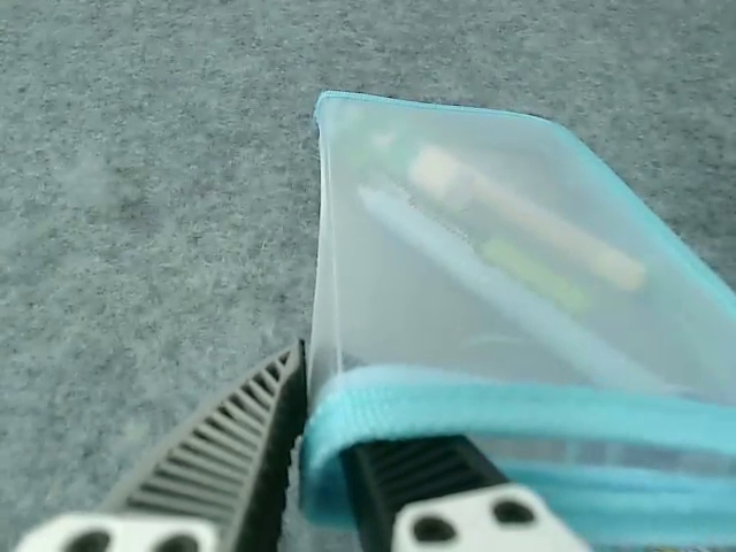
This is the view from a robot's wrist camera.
the spot at pixel (451, 98) or the spot at pixel (375, 190) nearer camera: the spot at pixel (375, 190)
the spot at pixel (254, 324) distance to camera: 0.214 metres
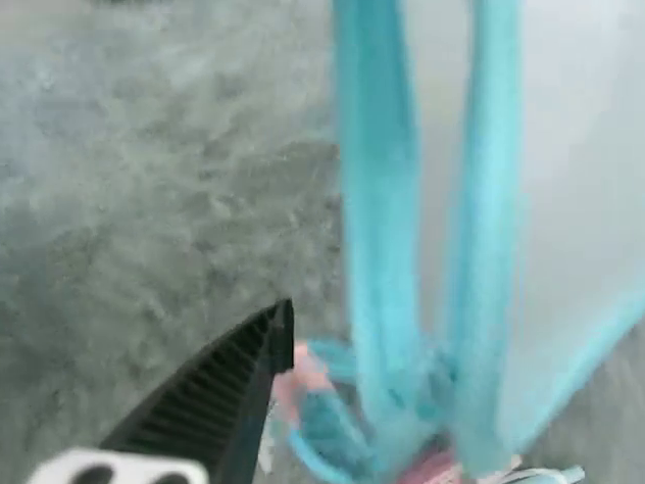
the spot at pixel (282, 45) distance to camera: 0.204 metres
